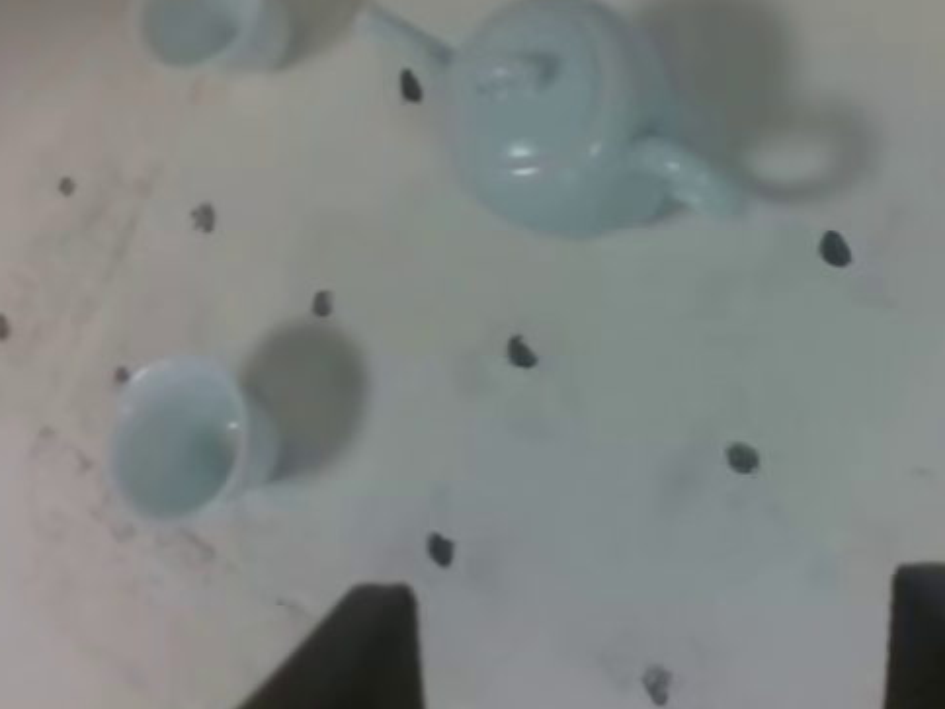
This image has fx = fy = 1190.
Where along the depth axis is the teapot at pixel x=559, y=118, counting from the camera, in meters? Roughly 0.327 meters.
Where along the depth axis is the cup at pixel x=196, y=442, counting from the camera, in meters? Roughly 0.425 meters.
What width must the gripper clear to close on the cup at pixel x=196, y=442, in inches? About 2.1 inches across.
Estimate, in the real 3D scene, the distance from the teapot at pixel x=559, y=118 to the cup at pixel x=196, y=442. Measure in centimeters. The distance is about 19.2 centimeters.
